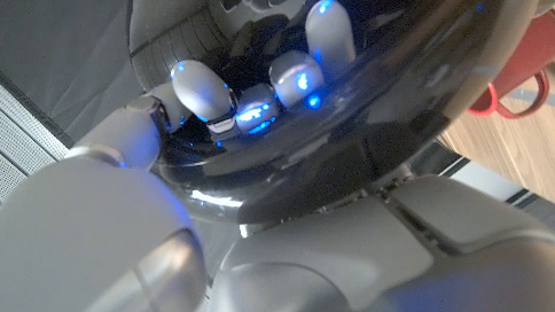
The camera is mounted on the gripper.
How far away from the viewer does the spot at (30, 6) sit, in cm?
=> 63.8 cm.
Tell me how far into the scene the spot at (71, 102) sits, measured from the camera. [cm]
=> 71.6 cm.
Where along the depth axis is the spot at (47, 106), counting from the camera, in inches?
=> 28.3 in.
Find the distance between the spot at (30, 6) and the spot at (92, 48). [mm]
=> 177 mm.
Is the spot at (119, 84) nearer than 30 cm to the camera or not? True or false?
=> False.
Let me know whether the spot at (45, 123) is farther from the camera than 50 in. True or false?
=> False.
